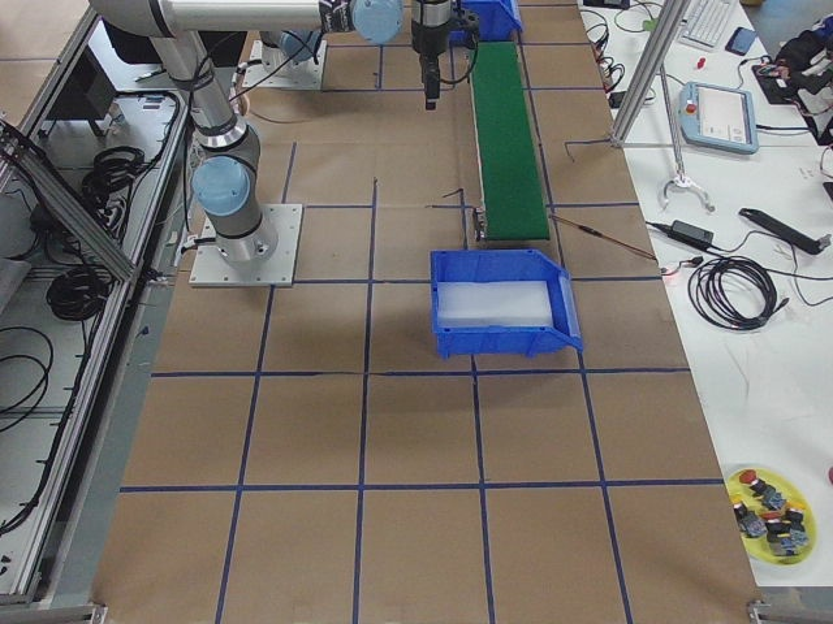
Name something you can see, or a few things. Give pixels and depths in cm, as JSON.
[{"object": "yellow plate of buttons", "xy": [775, 519], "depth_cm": 95.0}, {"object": "coiled black cable", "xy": [704, 285], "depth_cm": 125.0}, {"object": "teach pendant", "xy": [715, 116], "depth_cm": 153.0}, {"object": "reacher grabber tool", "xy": [681, 180], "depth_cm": 142.7}, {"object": "white foam pad right bin", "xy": [458, 303], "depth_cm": 111.3}, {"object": "aluminium frame post", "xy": [664, 37], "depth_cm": 112.4}]
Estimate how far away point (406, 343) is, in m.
1.10
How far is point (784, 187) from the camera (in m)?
1.41
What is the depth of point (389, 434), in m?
1.00
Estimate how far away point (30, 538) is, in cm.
150.4
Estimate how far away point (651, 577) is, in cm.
86.3
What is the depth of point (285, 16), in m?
0.72
